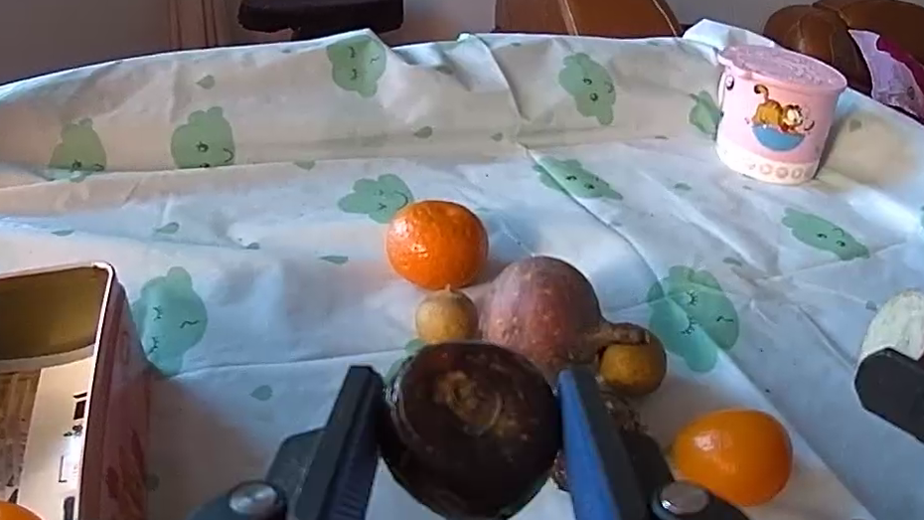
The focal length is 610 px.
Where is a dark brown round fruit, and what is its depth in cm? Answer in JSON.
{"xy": [472, 431], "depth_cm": 10.3}
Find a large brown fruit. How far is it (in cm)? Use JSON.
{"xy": [538, 310], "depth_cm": 20.2}
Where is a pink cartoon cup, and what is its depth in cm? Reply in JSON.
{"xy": [775, 94], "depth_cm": 37.7}
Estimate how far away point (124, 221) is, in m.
0.307
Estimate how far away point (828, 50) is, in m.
2.058
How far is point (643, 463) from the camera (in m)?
0.087
